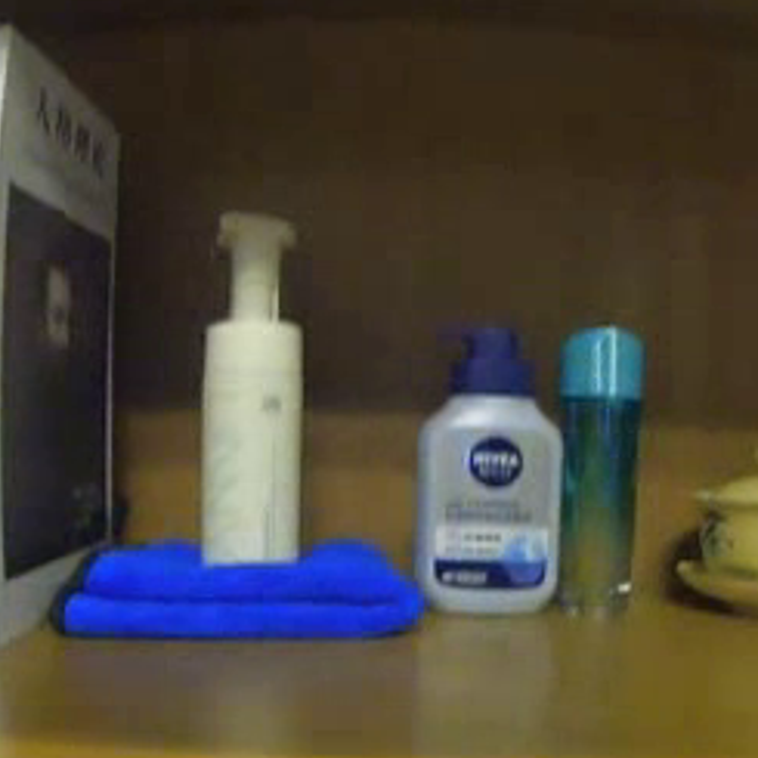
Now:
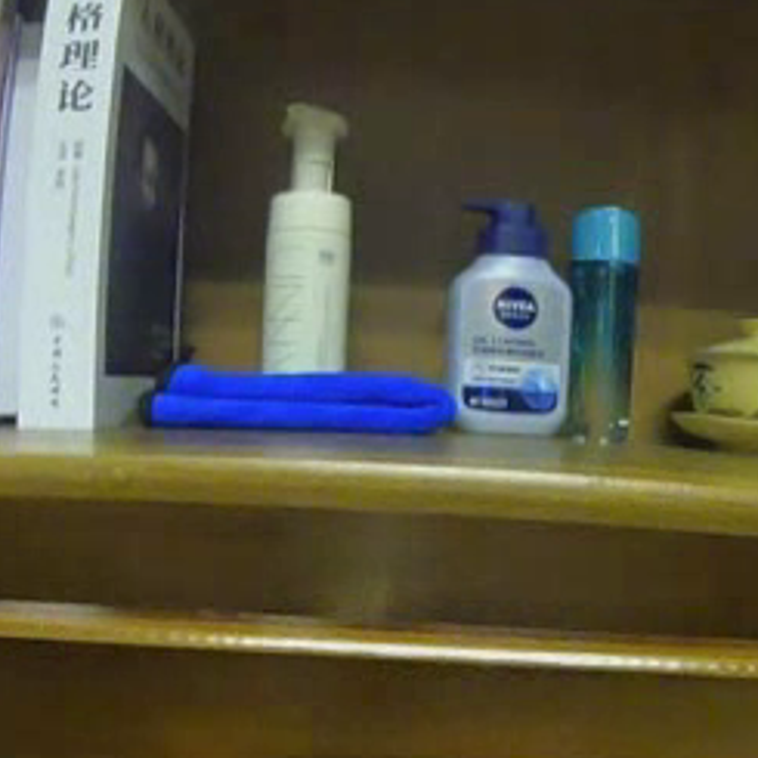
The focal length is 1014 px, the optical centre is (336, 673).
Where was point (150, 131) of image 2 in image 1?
[55, 257]
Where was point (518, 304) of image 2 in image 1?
[498, 458]
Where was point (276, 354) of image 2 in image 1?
[217, 526]
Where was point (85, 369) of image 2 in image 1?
out of view
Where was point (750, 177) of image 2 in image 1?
out of view
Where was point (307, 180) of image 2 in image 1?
[249, 307]
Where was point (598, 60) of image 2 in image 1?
[588, 133]
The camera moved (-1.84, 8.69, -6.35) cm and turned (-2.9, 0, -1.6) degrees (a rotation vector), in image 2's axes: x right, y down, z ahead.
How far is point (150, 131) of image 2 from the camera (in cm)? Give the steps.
Match in image 1: (55, 257)
Lens distortion: too large to triangulate
Depth by eye ≈ 43.0 cm
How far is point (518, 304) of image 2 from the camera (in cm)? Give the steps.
Match in image 1: (498, 458)
Lens distortion: too large to triangulate
Depth by eye ≈ 46.6 cm
